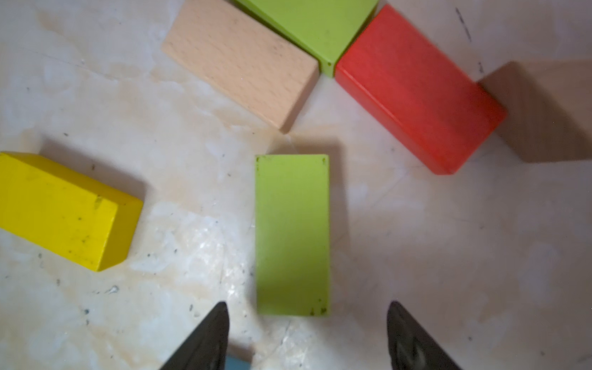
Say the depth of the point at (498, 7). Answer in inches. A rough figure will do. 4 in.
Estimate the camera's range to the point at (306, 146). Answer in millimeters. 109 mm.
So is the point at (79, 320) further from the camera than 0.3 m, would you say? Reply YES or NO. NO.
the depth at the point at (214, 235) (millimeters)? 115 mm.
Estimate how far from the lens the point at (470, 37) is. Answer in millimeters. 101 mm.
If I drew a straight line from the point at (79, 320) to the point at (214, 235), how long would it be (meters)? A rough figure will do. 0.08 m.
